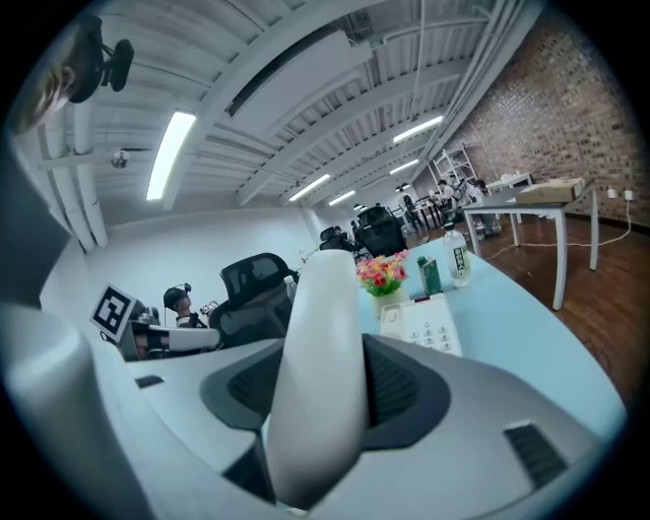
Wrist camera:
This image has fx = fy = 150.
Question: Give me the depth of the point at (224, 235). Roughly is fine.
Answer: 9 feet.

Question: What distance separates the point at (405, 216) from the camera? Roughly is fine.
Answer: 13 feet.

Question: Say how much deeper the point at (434, 293) sits than the point at (335, 377). Roughly is fine.
Answer: 1 foot.

Question: dist the point at (224, 235) to the point at (262, 181)? Roughly is fine.
Answer: 4 feet.

